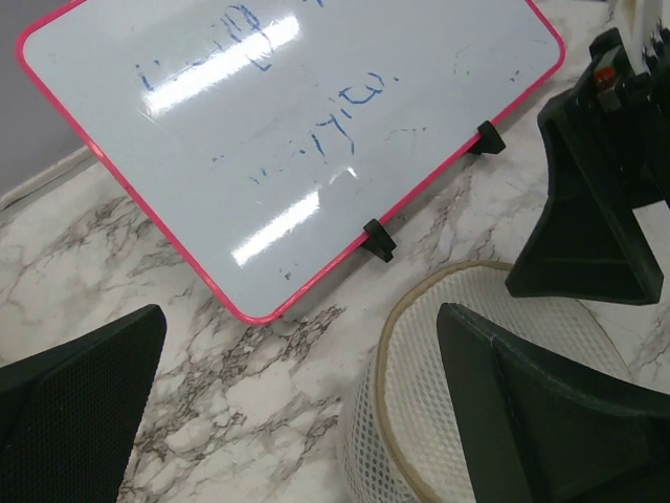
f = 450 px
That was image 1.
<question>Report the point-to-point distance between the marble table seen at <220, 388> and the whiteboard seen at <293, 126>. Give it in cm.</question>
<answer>roughly 23.0 centimetres</answer>
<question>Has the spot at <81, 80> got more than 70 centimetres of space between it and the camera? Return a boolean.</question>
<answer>false</answer>
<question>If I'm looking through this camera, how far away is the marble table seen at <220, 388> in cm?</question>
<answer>roughly 38.0 centimetres</answer>
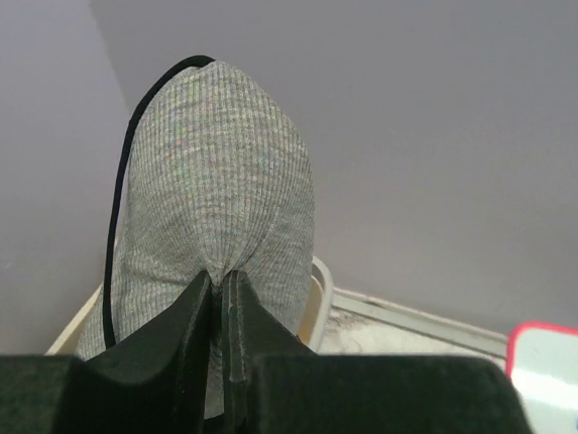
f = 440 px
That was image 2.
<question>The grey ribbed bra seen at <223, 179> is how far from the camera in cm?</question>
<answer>roughly 13.7 centimetres</answer>
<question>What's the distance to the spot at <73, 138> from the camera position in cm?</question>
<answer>roughly 46.5 centimetres</answer>
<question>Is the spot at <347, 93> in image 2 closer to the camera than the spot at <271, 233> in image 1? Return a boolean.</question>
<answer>false</answer>
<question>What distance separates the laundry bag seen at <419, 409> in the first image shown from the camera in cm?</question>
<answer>roughly 24.5 centimetres</answer>
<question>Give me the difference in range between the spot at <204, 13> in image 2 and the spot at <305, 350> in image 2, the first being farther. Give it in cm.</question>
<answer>roughly 34.8 centimetres</answer>
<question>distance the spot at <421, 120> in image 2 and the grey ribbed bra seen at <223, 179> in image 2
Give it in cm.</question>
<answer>roughly 35.2 centimetres</answer>
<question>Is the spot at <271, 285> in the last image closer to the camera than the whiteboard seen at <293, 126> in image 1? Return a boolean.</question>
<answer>true</answer>
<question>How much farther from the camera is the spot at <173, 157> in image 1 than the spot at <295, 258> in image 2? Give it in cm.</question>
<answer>20.2 centimetres</answer>
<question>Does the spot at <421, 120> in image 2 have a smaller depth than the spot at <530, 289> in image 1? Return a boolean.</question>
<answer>false</answer>
